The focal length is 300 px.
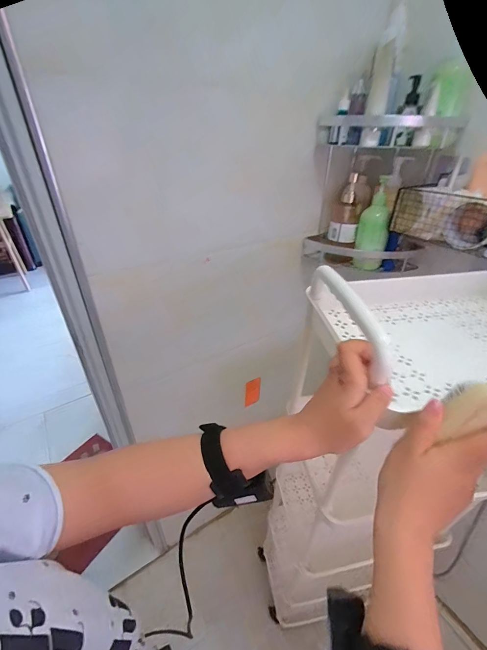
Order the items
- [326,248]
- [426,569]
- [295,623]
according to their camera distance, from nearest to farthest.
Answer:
1. [426,569]
2. [326,248]
3. [295,623]

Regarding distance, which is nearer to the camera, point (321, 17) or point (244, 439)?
point (244, 439)

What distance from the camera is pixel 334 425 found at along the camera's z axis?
292 mm

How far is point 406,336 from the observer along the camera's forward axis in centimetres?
46.9

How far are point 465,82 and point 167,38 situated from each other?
0.618 meters

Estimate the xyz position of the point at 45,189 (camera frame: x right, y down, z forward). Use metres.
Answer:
(-0.387, -0.265, 0.595)

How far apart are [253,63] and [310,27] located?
150 mm

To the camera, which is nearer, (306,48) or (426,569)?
(426,569)

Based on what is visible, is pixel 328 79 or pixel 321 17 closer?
pixel 321 17

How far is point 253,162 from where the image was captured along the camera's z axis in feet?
2.125

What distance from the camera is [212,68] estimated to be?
374 millimetres

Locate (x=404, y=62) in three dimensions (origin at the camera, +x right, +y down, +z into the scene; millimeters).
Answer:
(364, -590, 684)

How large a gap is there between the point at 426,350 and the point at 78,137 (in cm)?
58.6

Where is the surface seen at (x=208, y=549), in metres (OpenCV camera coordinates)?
(-0.141, 0.903, 1.221)

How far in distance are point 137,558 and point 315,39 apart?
1589mm

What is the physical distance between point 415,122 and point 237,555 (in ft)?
4.877

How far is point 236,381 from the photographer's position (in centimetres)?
98.7

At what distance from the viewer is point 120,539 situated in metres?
1.149

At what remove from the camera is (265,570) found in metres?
1.149

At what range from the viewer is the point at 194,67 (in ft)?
1.104

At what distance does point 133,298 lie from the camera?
0.736 metres

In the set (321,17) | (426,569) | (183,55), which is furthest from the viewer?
(321,17)

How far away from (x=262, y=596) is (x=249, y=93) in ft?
4.883
